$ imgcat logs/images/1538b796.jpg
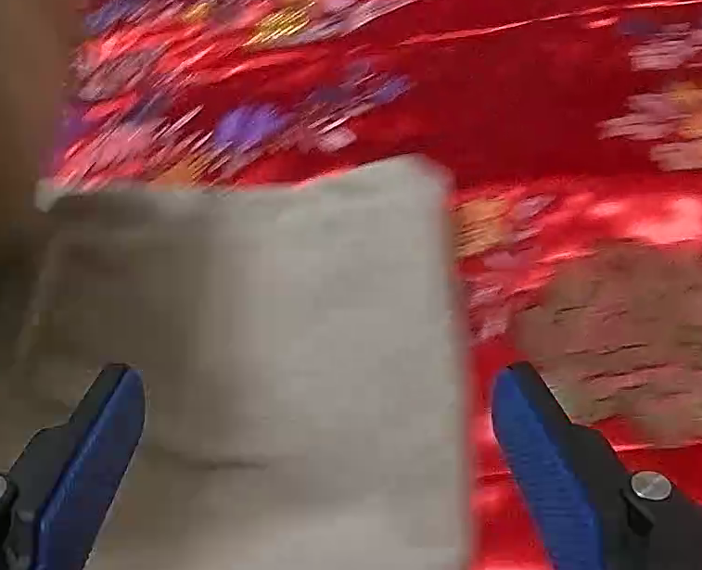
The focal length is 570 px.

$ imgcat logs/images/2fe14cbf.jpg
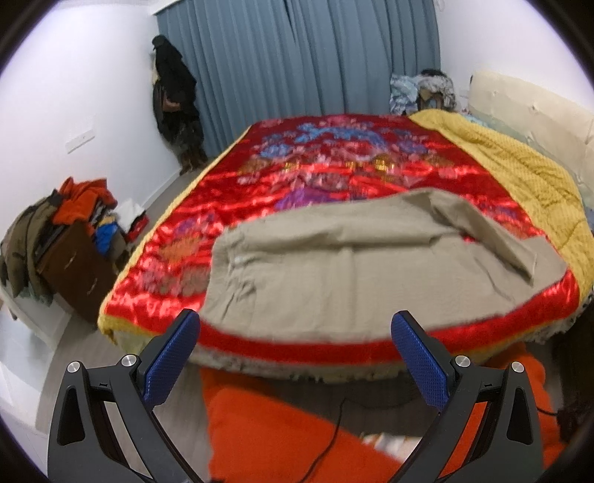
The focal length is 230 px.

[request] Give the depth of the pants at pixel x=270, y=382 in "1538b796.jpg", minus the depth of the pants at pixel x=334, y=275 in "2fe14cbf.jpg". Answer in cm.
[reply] -21.3cm
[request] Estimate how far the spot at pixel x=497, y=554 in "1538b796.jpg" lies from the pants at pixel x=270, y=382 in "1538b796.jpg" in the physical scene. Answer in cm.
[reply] 10.0cm
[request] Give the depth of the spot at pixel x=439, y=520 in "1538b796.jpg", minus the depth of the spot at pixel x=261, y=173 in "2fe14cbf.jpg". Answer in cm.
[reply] -67.7cm
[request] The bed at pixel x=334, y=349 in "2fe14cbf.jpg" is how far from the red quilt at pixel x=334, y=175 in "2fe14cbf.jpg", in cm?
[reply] 56.4cm
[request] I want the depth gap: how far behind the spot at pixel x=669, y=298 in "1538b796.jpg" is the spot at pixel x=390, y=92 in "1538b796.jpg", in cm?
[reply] 17.8cm
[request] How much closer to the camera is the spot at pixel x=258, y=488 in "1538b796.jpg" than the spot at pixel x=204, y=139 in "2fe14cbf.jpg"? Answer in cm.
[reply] 236.8cm
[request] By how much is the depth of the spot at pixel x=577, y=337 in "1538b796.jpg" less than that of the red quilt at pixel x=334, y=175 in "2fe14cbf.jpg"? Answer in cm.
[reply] 52.6cm
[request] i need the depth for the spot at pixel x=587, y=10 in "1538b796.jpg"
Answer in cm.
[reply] 38.9cm
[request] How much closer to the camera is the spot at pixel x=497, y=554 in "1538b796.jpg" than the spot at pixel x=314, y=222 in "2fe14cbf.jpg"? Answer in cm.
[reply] 35.6cm
